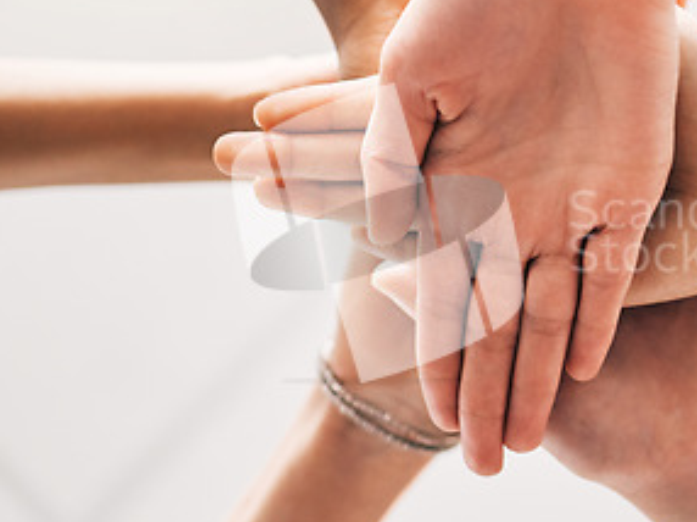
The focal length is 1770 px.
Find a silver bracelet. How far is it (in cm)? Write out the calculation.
Location: (383, 420)
Opposite edges: (322, 386), (444, 450)
Apparent size = √((444 − 322)² + (450 − 386)²) = 138 px
True size ≈ 5.2 cm
Distance from the camera = focal length × true size ÷ apparent size = 1770 × 5.2 ÷ 138 = 66.7 cm
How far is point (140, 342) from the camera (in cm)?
88.7
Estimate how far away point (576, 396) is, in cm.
63.4
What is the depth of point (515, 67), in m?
0.554
